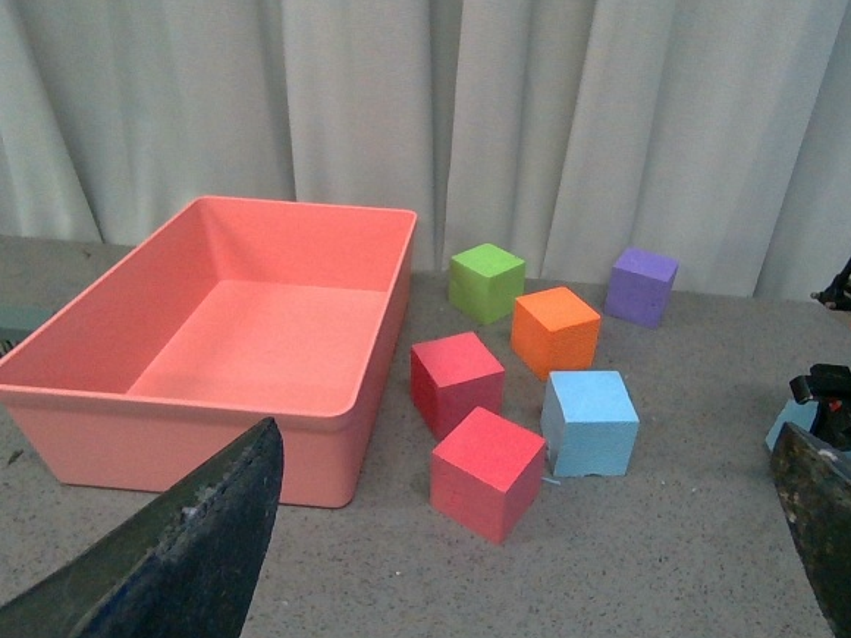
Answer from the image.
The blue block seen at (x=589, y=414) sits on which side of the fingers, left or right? right
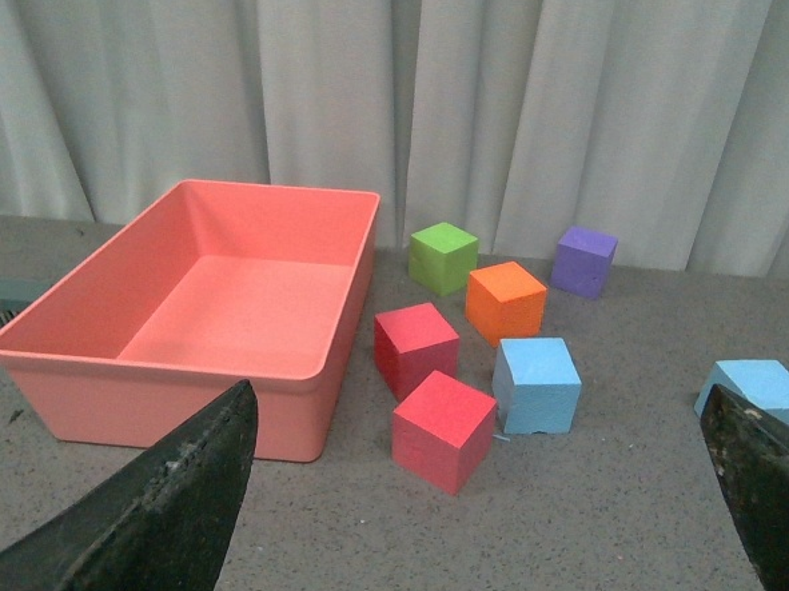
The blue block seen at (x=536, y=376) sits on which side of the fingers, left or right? right
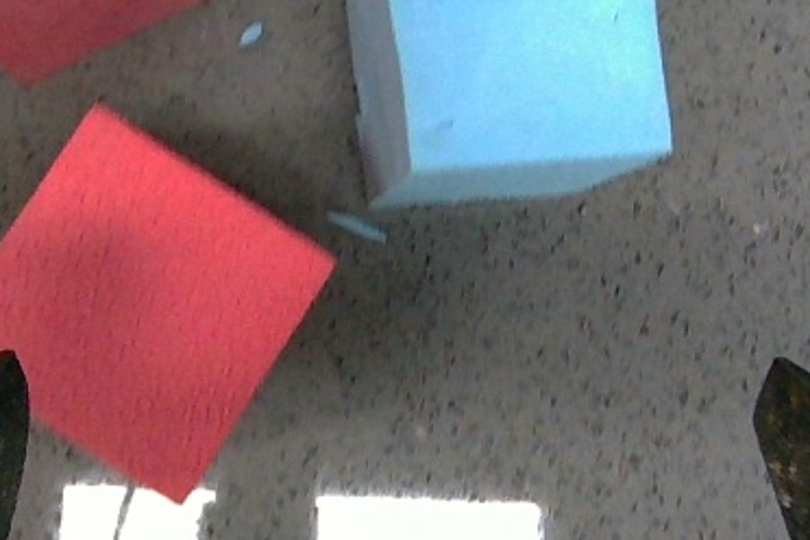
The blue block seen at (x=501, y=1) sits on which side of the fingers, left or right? right
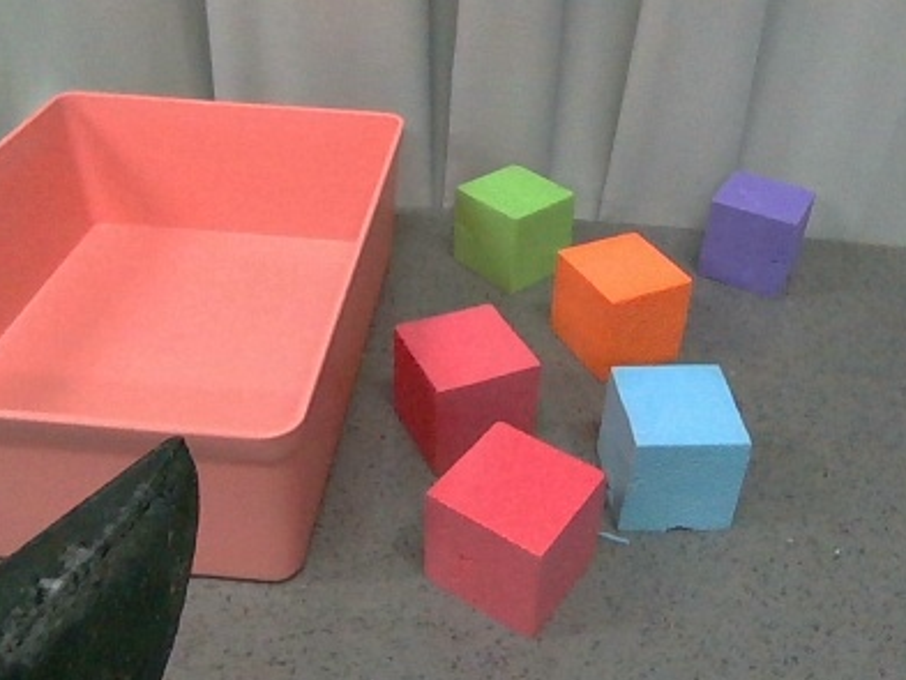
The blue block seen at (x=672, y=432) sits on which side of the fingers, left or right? right
